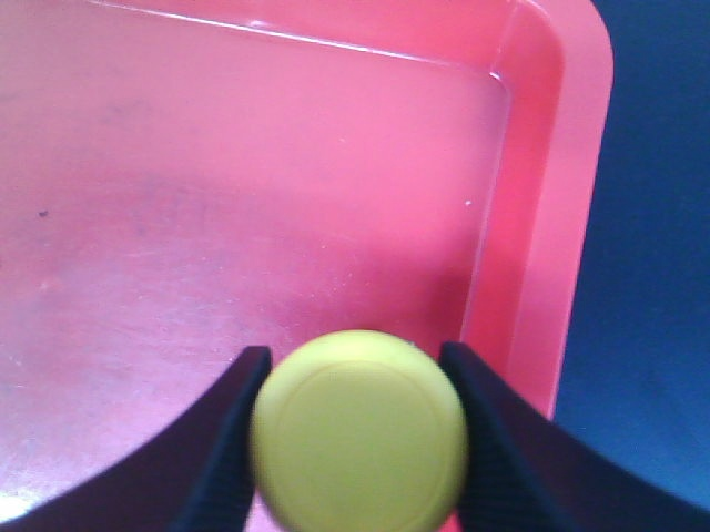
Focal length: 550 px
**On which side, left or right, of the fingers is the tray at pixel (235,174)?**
left

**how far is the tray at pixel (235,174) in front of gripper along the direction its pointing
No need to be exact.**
approx. 4 in

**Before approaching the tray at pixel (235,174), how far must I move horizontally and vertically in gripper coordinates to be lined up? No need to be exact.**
2 in left, then 1 in up

